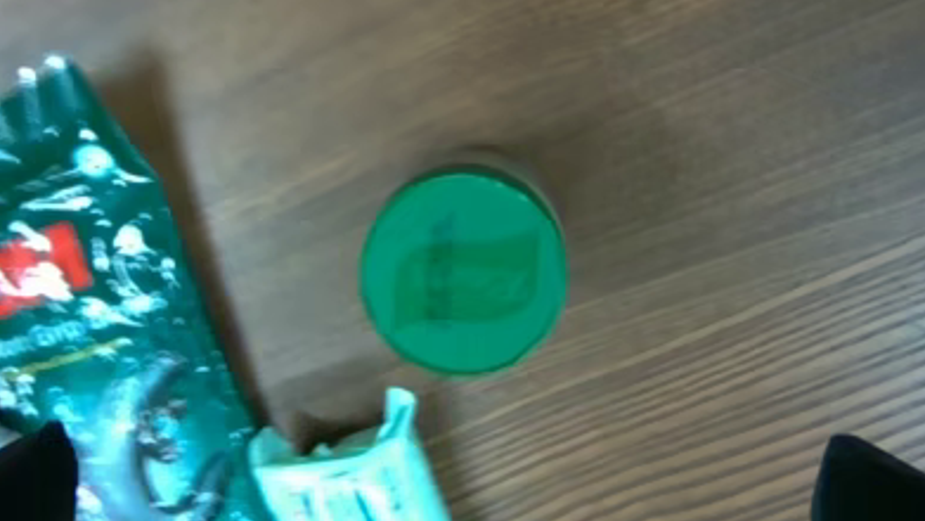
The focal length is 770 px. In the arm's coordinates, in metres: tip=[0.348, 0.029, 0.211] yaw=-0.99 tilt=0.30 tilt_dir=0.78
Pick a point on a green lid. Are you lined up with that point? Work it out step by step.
Green lid: pixel (464, 259)
Going straight down, the gripper lands at: (476, 240)
Offset right in the picture ~ -0.004 m
Offset up in the picture ~ -0.006 m
Picture right, in the arm's axes = (cos(yaw), sin(yaw)) = (cos(-0.99), sin(-0.99)) = (0.549, -0.836)
Picture up, in the arm's axes = (-sin(yaw), cos(yaw)) = (0.836, 0.549)
Move = offset right * picture right + offset up * picture up = -0.004 * (0.549, -0.836) + (-0.006) * (0.836, 0.549) = (-0.007, 0.000) m
Goal = tip + move = (0.348, 0.029) + (-0.007, 0.000) = (0.341, 0.029) m
Distance to move = sqrt((-0.007)**2 + 0.000**2) = 0.007 m
Lined up (within 0.02 m)? 0.007 < 0.02, so yes
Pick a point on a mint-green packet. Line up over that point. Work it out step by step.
Mint-green packet: pixel (3, 190)
Going straight down, the gripper lands at: (476, 240)
Offset right in the picture ~ -0.204 m
Offset up in the picture ~ 0.003 m
Picture right, in the arm's axes = (cos(yaw), sin(yaw)) = (cos(-0.99), sin(-0.99)) = (0.549, -0.836)
Picture up, in the arm's axes = (-sin(yaw), cos(yaw)) = (0.836, 0.549)
Move = offset right * picture right + offset up * picture up = -0.204 * (0.549, -0.836) + 0.003 * (0.836, 0.549) = (-0.109, 0.172) m
Goal = tip + move = (0.348, 0.029) + (-0.109, 0.172) = (0.239, 0.201) m
Distance to move = sqrt((-0.109)**2 + 0.172**2) = 0.204 m
Lined up before the move (within 0.02 m)? 0.204 >= 0.02, so no
